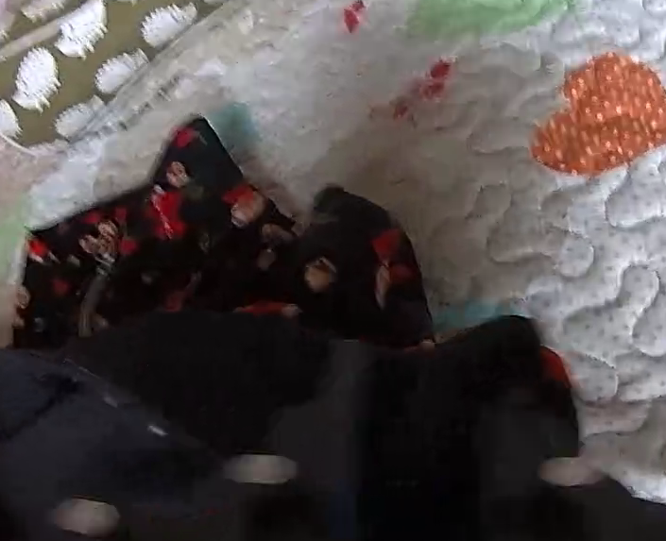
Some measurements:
Between the spot at pixel (353, 318) and the spot at pixel (367, 12), which is further from where the shot was taken? Answer in a sentence.
Answer:
The spot at pixel (367, 12) is further away.
In this picture, how far from the camera is the spot at pixel (74, 318), in inches? Tell me briefly.
Answer:
Somewhere near 11.5 inches.
Which object, the spot at pixel (254, 67) or the spot at pixel (641, 40), has more distance to the camera? Answer in a sentence.
Answer:
The spot at pixel (254, 67) lies farther out.
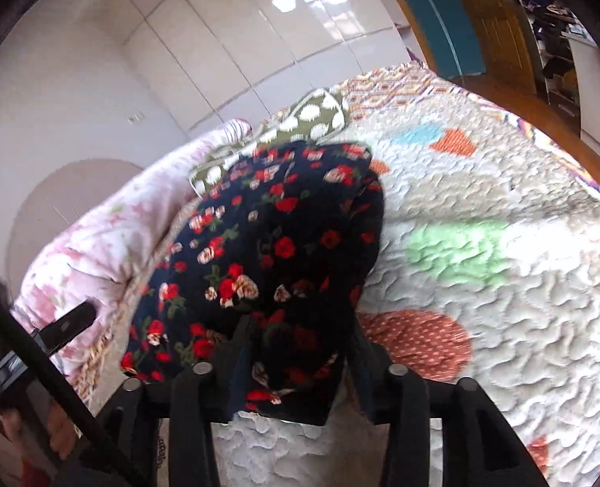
Between the spot at pixel (331, 77) and the spot at pixel (131, 258), which is further from where the shot was taken? Answer in a sentence.
Answer:
The spot at pixel (331, 77) is further away.
In this picture, how far from the camera is the spot at pixel (260, 238), in inches? Tell me briefly.
Answer:
Somewhere near 5.9 inches.
Which object, the spot at pixel (470, 194) or the spot at pixel (274, 66), has more distance to the camera? Answer in a sentence.
Answer:
The spot at pixel (274, 66) lies farther out.
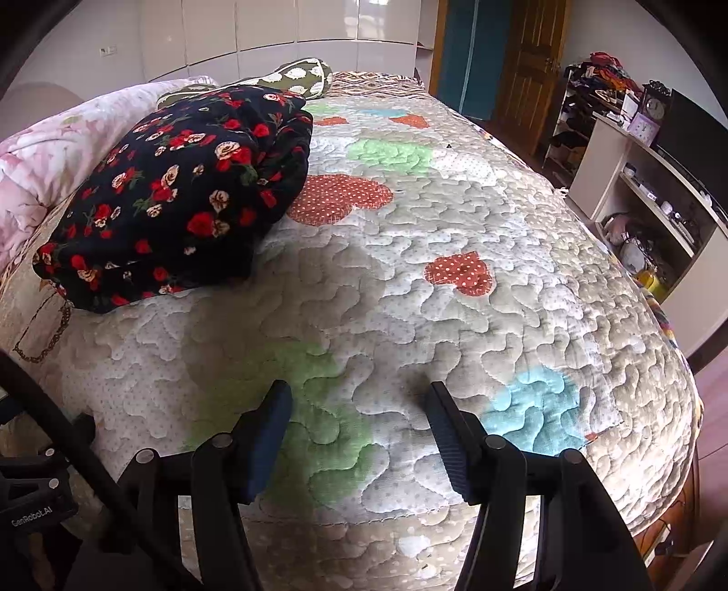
Between the spot at pixel (309, 338) and the spot at pixel (533, 469), which is further from where the shot was taken? Answer in a sentence.
Answer:
The spot at pixel (309, 338) is further away.
In this picture, how far from the camera is the spot at pixel (380, 369), in inches? Tell me briefly.
Answer:
Somewhere near 5.6 inches.
Which object, the spot at pixel (402, 403) or the spot at pixel (160, 473), has more distance to the camera? Answer in a sentence.
Answer:
The spot at pixel (402, 403) lies farther out.
